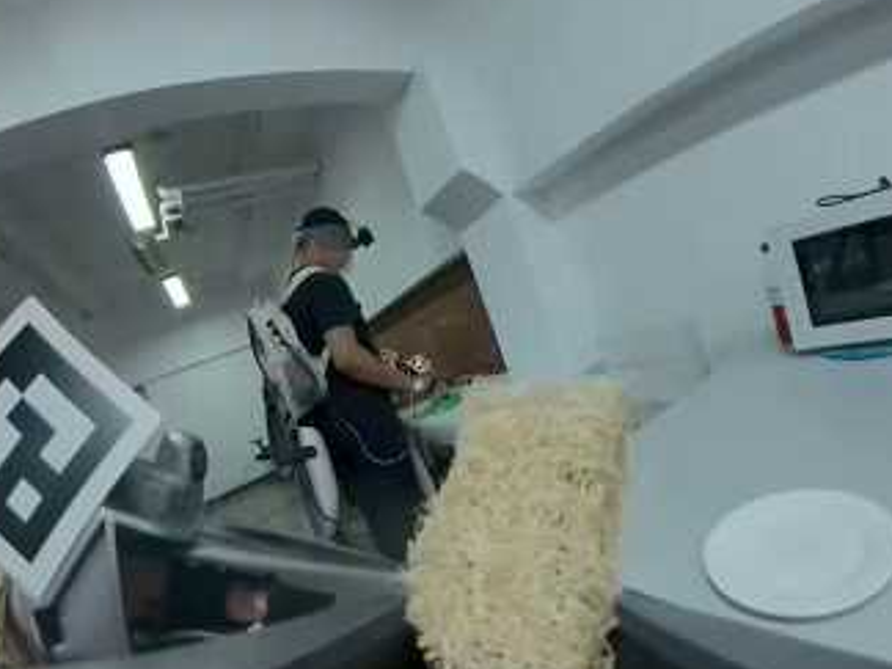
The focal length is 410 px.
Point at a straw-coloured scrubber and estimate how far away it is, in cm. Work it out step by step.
Pixel: (521, 532)
Edge pixels: (419, 529), (619, 546)
Size in pixels = √((619 - 419)² + (546 - 529)²) = 201 px
True size ≈ 5.1 cm
Depth = focal length × true size / size in pixels = 410 × 5.1 / 201 = 10.4 cm
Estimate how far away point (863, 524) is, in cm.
24.8
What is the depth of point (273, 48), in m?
1.262
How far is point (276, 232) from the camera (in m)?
4.611
